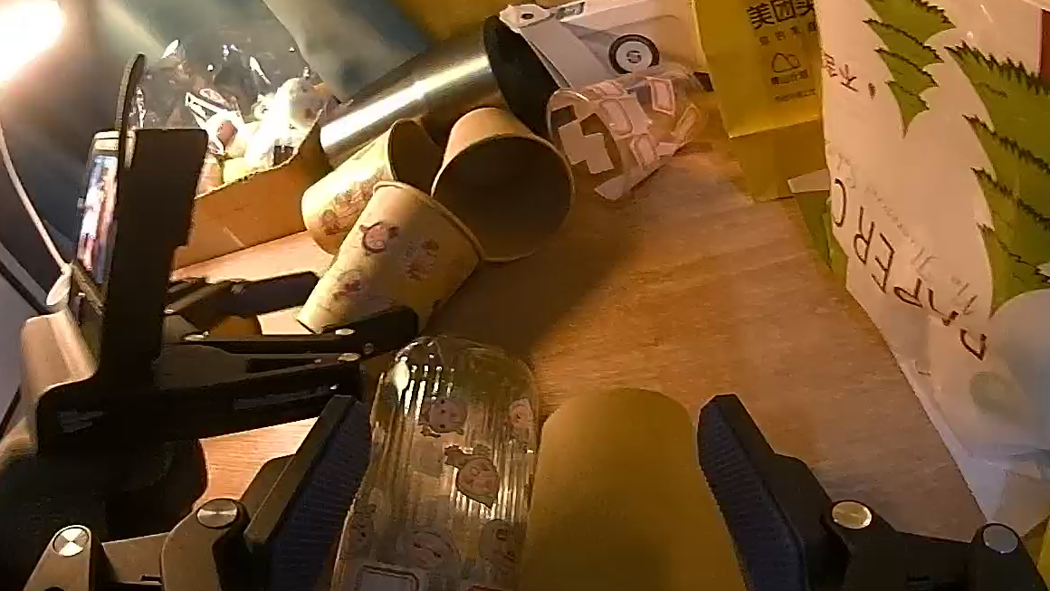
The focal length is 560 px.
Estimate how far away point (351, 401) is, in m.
0.112
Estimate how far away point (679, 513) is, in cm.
12.8
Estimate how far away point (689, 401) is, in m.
0.207
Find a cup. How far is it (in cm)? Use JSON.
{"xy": [408, 254], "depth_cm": 25.6}
